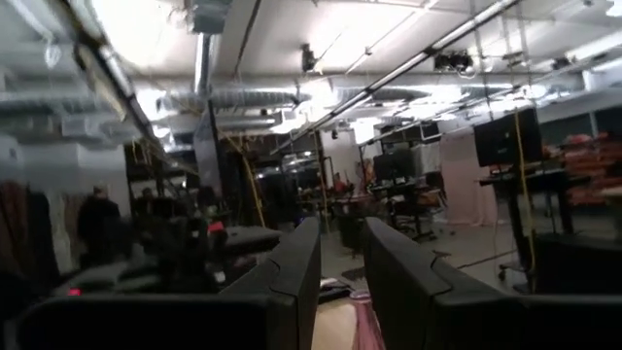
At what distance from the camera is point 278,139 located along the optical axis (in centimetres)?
582.3

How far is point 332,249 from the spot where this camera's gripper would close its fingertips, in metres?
5.118

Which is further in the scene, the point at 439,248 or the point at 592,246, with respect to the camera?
the point at 439,248

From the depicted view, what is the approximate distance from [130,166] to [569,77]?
7041 millimetres

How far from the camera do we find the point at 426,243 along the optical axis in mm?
4539

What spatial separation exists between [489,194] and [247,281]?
18.337 ft

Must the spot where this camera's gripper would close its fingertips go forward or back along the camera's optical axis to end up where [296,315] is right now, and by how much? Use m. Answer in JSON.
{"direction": "back", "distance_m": 0.048}

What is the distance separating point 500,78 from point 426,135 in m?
1.473

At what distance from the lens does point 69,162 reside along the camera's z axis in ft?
15.647

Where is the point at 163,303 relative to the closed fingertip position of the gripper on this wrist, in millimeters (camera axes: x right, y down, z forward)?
(-27, -5, -76)

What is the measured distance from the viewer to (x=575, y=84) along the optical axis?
477.1 cm

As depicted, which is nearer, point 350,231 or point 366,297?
point 366,297

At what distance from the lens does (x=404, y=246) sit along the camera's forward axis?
0.080m

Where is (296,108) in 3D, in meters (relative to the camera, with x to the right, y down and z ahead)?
(-0.294, -1.180, 5.477)

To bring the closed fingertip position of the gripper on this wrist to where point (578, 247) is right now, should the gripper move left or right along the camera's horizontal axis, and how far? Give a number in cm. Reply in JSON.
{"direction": "right", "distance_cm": 155.4}

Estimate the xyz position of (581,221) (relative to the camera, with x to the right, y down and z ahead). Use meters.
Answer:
(2.392, 0.403, 2.766)

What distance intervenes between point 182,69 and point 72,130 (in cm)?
224.9

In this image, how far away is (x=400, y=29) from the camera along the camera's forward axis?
4075 mm

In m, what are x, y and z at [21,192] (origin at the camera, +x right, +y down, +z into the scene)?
(-3.848, 0.210, 4.082)

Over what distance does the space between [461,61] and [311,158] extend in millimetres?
2978

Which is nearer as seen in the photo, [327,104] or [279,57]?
[279,57]

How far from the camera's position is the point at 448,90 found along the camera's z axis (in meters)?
5.647

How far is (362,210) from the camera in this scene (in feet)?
16.977

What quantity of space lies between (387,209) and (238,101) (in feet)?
9.464

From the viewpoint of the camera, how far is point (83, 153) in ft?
15.834

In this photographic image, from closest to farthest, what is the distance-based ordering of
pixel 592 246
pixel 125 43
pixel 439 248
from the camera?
pixel 592 246
pixel 125 43
pixel 439 248

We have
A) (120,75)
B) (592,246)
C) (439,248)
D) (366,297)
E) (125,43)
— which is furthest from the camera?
(439,248)
